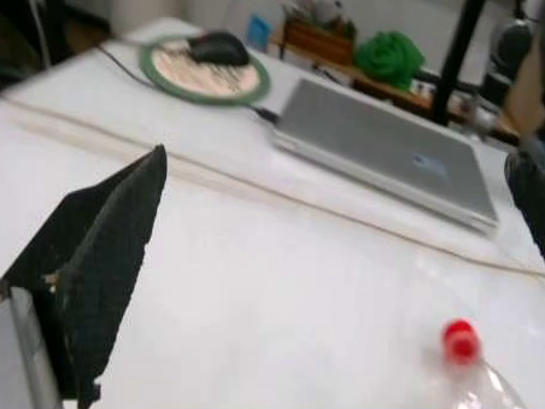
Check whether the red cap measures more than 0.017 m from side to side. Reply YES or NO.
YES
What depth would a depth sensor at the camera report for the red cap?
0.331 m
